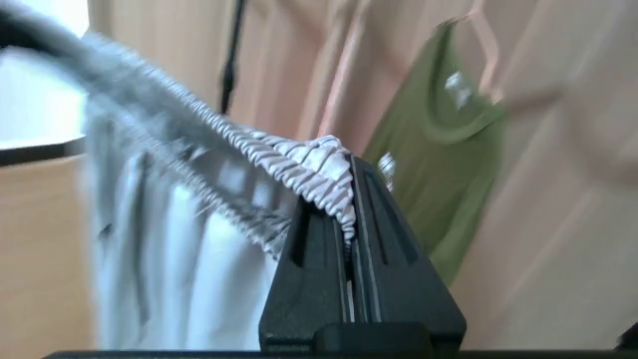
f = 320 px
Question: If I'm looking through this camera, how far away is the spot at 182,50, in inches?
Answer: I'd estimate 33.9 inches.

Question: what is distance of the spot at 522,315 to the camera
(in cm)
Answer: It's roughly 59.4 centimeters from the lens.

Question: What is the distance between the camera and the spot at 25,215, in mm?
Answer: 1181 millimeters or so.

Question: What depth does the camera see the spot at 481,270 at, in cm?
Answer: 61.0 centimeters.

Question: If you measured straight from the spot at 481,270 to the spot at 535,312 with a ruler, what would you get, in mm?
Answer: 111 millimeters

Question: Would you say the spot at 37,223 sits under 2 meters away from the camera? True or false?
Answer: true

